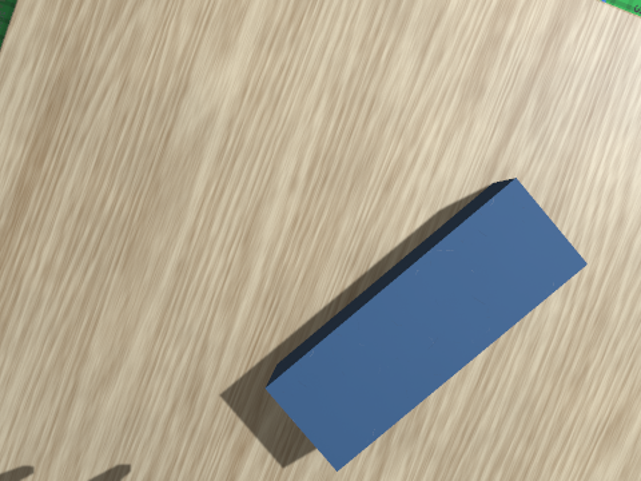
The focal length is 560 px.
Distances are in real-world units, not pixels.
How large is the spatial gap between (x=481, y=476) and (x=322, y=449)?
0.362ft

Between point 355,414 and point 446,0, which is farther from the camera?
point 446,0

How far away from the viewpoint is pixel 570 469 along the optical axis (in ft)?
1.070

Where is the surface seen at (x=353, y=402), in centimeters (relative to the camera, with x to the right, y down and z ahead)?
(1.7, 8.3, 28.4)

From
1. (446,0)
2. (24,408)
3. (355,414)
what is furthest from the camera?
(24,408)

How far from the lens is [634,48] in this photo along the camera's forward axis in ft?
1.025

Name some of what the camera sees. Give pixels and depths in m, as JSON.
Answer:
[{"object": "block", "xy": [423, 321], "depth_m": 0.280}]

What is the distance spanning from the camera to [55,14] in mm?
331

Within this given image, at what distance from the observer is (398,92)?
1.055 feet

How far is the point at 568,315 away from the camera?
12.67 inches

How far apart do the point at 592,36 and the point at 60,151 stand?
0.316 metres

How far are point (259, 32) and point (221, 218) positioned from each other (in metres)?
0.110

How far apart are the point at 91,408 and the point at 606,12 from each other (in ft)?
1.250

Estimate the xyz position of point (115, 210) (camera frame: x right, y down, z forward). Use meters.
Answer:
(-0.120, -0.018, 0.334)

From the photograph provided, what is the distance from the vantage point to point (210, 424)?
337 mm

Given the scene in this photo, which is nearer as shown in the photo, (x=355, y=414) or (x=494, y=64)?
(x=355, y=414)

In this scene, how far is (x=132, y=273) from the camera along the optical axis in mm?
335

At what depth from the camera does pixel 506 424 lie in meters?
0.327
